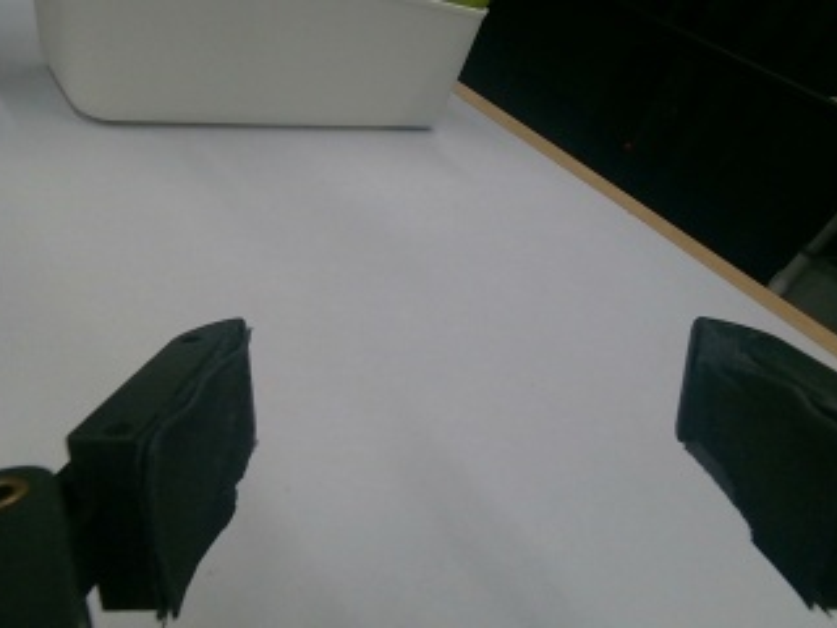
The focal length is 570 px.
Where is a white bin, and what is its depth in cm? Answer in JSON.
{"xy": [221, 61], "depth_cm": 31.9}
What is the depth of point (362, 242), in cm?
30.1
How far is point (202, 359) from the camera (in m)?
0.079
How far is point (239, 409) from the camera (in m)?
0.087
